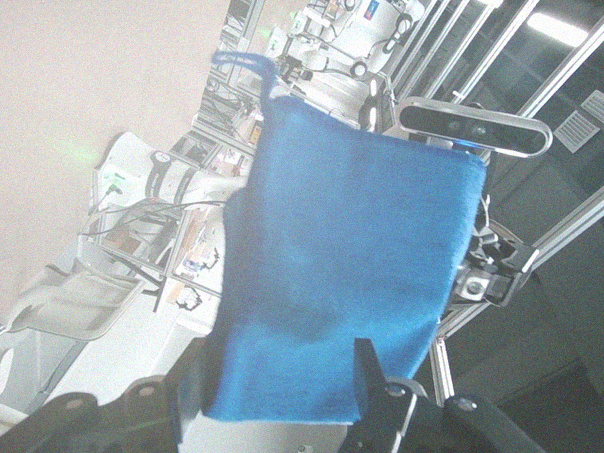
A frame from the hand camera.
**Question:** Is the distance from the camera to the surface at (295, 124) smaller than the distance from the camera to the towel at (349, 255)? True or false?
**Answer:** true

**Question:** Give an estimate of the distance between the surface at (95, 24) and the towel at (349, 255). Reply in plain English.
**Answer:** Roughly 27.6 inches.

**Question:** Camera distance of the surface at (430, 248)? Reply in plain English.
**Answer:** Approximately 7.1 inches.

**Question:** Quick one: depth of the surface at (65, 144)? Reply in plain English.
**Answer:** Close to 27.6 inches.

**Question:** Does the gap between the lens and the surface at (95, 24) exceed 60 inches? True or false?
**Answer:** false

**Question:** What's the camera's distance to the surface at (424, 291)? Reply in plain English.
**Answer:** Somewhere near 7.2 inches.

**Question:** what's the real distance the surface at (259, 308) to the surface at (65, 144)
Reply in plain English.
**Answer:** About 28.6 inches apart.

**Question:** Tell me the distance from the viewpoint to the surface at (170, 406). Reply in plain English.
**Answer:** The camera is 4.6 inches from the surface at (170, 406).

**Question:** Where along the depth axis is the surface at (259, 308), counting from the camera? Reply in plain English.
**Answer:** The camera is 6.4 inches from the surface at (259, 308).

